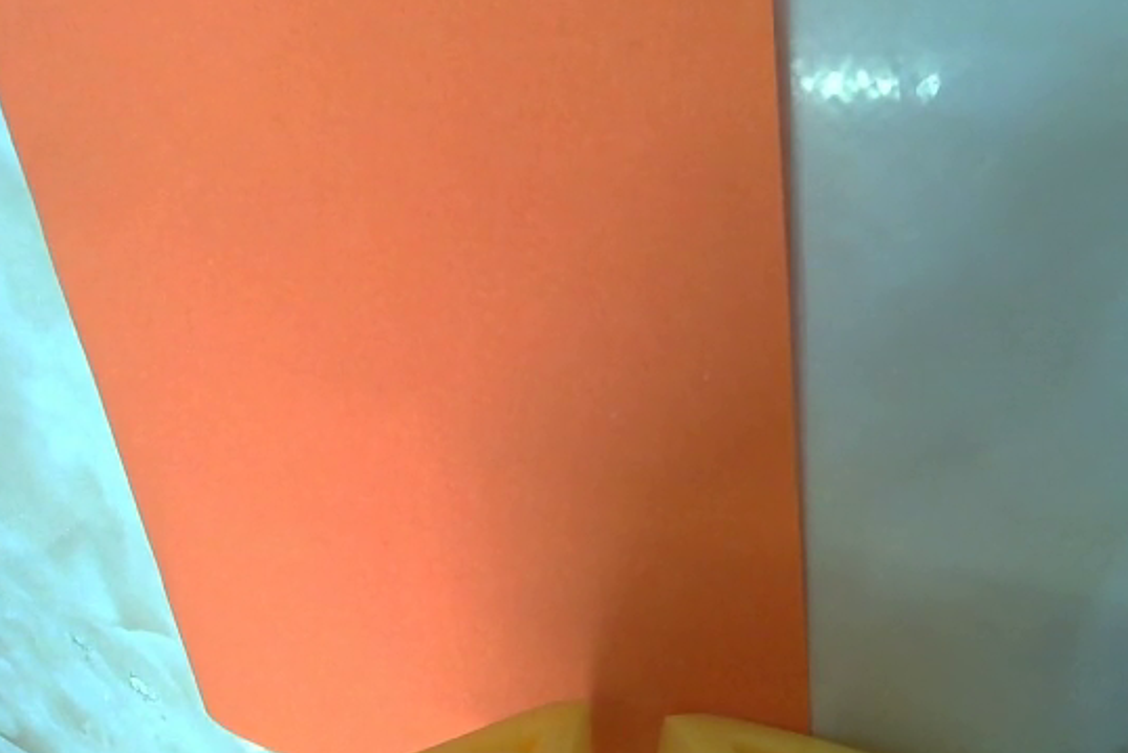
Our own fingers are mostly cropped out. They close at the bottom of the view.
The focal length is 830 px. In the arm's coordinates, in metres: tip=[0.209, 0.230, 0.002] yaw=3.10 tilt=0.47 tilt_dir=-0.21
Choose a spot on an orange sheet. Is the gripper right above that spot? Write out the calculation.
Orange sheet: pixel (409, 198)
Going straight down, the gripper lands at: (646, 740)
Offset right in the image ~ -0.021 m
Offset up in the image ~ 0.059 m
Image right, in the arm's axes = (cos(yaw), sin(yaw)) = (cos(3.10), sin(3.10)) = (-0.999, 0.042)
Image up, in the arm's axes = (-sin(yaw), cos(yaw)) = (-0.042, -0.999)
Move = offset right * image right + offset up * image up = -0.021 * (-0.999, 0.042) + 0.059 * (-0.042, -0.999) = (0.019, -0.060) m
Goal = tip + move = (0.209, 0.230) + (0.019, -0.060) = (0.228, 0.170) m
Distance to move = sqrt(0.019**2 + (-0.060)**2) = 0.063 m
Lined up (within 0.02 m)? 0.063 >= 0.02, so no
